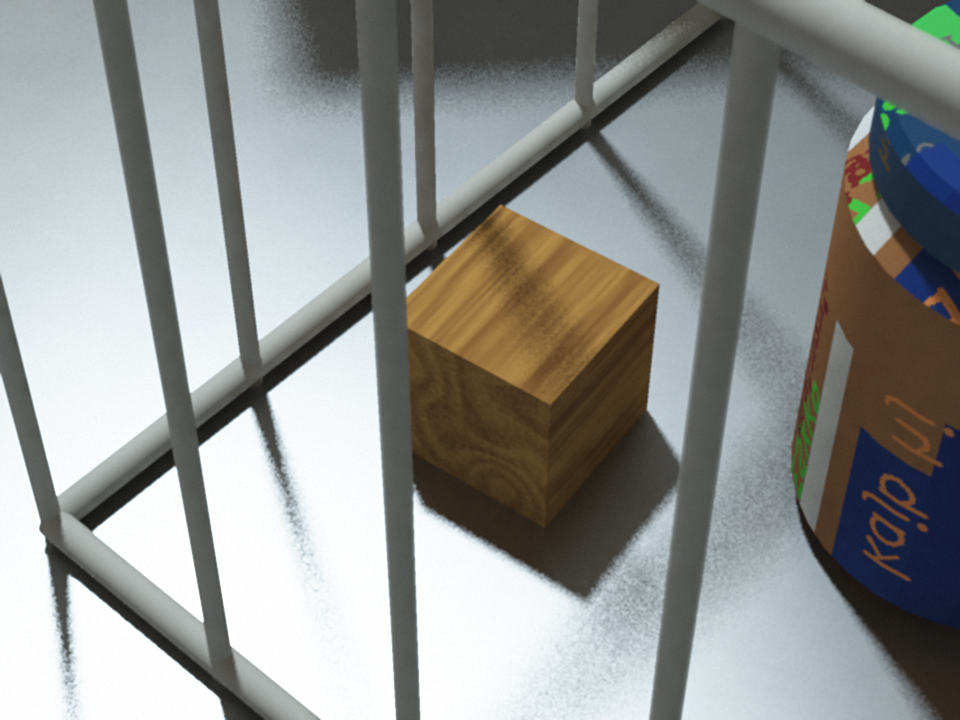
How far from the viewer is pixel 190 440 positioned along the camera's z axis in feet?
1.034

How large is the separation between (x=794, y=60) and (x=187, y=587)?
7.93 inches

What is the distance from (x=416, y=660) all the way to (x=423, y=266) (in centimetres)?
14.7

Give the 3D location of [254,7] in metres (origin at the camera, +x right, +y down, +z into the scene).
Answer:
(-0.055, -0.087, 0.495)

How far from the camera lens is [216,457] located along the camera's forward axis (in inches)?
15.81

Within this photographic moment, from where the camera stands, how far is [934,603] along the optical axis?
1.198 feet

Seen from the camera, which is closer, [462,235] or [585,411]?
[585,411]

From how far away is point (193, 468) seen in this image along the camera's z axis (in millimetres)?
320

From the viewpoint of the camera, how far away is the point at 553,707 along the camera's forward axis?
364mm

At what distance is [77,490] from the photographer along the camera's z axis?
1.269ft

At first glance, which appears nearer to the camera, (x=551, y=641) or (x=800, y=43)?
(x=800, y=43)

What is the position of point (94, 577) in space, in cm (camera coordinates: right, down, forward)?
(-7.2, 4.1, 37.8)

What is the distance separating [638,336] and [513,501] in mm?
40

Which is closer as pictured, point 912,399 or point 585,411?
point 912,399

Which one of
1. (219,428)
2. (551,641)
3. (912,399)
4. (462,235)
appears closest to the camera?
(912,399)

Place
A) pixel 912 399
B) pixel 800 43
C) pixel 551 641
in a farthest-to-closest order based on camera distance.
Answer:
pixel 551 641 > pixel 912 399 > pixel 800 43

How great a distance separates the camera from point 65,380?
1.362 feet

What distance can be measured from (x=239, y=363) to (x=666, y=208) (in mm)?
105

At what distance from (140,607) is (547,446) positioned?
0.081 meters

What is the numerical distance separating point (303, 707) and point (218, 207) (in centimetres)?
13.6

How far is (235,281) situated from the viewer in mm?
390

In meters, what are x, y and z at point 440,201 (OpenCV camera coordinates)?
(-0.009, -0.035, 0.441)

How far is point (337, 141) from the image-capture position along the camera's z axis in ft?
1.520
